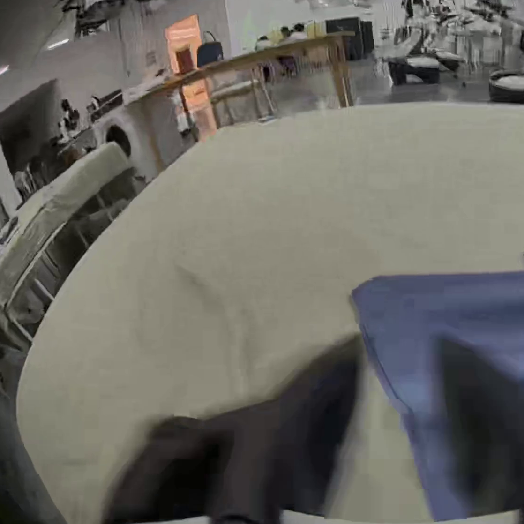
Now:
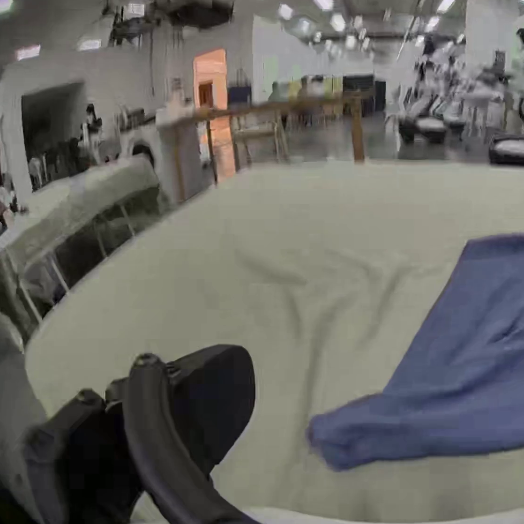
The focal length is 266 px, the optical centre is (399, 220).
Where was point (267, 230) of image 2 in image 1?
[229, 200]
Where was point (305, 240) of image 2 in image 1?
[276, 208]
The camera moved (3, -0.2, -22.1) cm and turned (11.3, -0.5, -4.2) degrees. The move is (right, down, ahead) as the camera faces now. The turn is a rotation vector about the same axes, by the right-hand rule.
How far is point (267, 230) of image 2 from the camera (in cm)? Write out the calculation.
Match in image 1: (229, 200)
Lens distortion: too large to triangulate
Estimated depth ≈ 71.2 cm
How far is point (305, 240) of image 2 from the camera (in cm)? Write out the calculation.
Match in image 1: (276, 208)
Lens distortion: too large to triangulate
Estimated depth ≈ 65.4 cm
